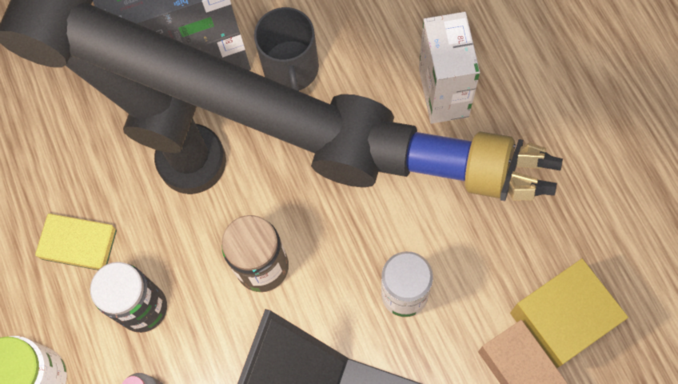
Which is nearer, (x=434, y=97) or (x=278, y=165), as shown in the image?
(x=434, y=97)

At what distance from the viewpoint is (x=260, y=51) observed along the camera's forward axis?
4.249 feet

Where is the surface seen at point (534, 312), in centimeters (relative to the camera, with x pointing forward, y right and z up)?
(119.6, 25.7, -15.8)

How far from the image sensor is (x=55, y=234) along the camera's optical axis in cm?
130.8

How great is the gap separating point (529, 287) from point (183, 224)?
506 mm

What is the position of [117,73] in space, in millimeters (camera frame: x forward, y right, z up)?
(998, -243, 130)

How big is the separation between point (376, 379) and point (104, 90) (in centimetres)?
52.5

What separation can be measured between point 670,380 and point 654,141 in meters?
0.347

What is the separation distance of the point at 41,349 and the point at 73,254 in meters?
0.156

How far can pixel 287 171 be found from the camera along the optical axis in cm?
134.9

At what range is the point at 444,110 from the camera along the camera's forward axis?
1322 millimetres

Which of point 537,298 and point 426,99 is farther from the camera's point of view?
point 426,99

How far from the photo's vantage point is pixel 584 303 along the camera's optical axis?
119.7 cm

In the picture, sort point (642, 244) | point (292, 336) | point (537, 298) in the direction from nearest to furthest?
point (292, 336)
point (537, 298)
point (642, 244)

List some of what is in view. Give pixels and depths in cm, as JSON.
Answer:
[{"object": "box", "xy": [448, 67], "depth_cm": 121.8}, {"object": "can", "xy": [406, 283], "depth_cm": 116.6}, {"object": "jar", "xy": [255, 253], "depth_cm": 116.5}]

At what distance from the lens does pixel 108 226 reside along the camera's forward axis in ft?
4.291

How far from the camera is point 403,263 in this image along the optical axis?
1.174 meters

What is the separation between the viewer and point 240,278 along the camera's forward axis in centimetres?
123.4
